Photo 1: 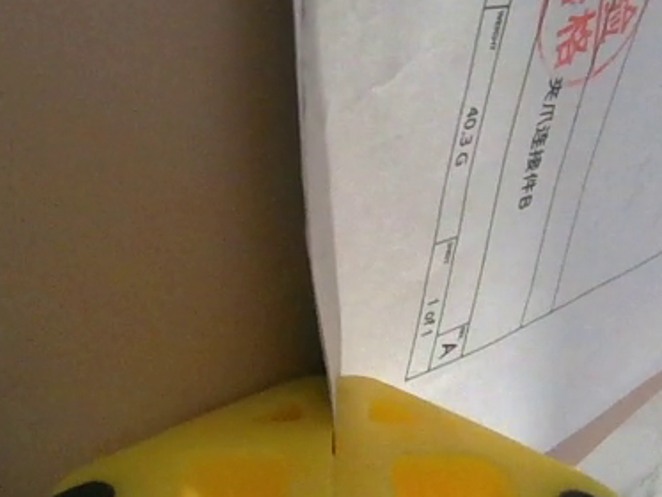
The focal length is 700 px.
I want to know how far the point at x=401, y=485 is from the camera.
7.3 cm.
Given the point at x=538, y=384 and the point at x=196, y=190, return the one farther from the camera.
The point at x=538, y=384.
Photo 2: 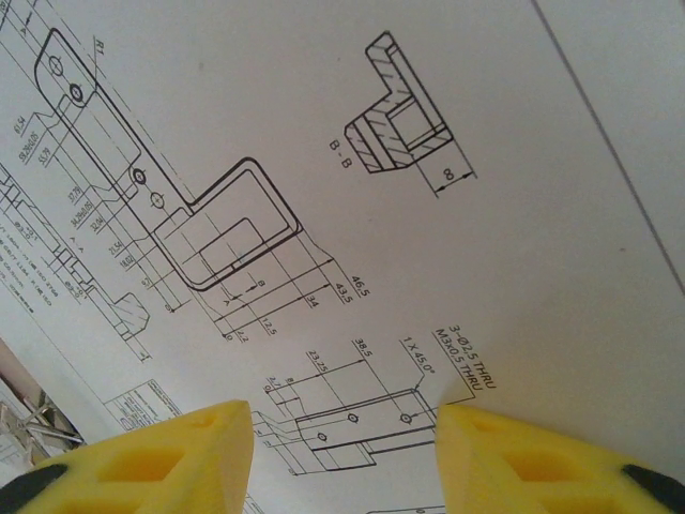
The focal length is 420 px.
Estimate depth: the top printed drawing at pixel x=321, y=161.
7.7 cm.
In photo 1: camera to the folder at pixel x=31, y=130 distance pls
5.6 cm.
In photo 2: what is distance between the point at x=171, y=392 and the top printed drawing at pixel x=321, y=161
9.9 cm.
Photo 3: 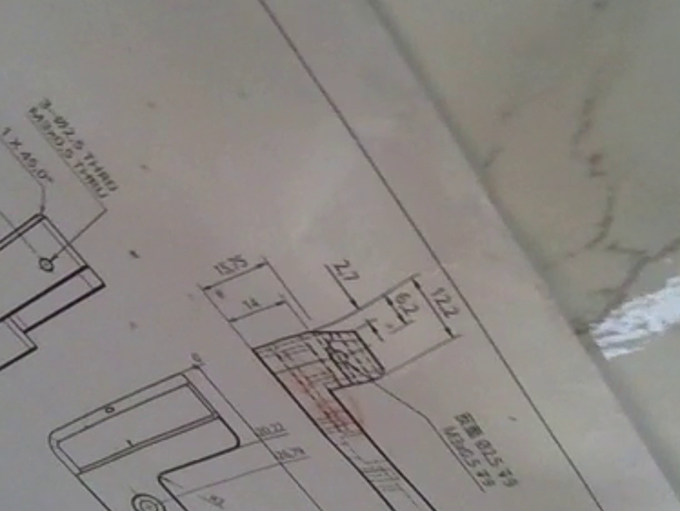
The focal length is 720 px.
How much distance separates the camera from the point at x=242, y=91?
10.4 cm.
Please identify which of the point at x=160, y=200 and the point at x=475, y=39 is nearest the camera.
The point at x=475, y=39.
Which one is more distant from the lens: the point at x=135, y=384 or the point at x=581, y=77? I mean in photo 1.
The point at x=581, y=77.
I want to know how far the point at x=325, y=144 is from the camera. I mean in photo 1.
7.7 cm.
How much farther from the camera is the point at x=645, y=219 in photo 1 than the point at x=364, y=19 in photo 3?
4.6 cm.
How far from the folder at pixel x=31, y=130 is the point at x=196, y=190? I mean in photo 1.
1.8 cm.
